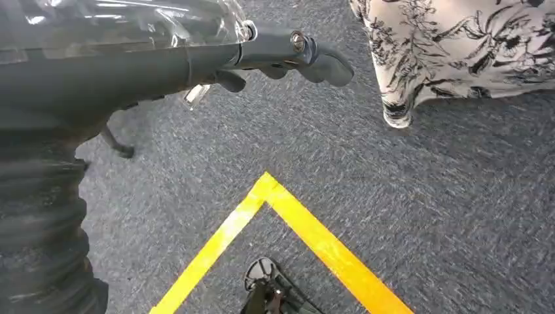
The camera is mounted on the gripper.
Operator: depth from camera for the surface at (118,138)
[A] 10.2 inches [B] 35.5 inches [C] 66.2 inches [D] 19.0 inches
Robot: B
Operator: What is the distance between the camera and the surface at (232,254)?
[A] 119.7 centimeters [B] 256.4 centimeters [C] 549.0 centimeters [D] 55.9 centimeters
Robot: D
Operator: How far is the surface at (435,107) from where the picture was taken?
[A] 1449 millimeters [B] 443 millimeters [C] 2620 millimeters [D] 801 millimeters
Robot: B
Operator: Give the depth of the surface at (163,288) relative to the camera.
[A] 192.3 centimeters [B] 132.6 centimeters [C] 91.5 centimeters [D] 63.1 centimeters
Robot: D
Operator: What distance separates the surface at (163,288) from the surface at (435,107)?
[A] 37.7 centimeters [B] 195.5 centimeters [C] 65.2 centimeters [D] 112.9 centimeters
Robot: C
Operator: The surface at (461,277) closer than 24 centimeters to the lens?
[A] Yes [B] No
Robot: B
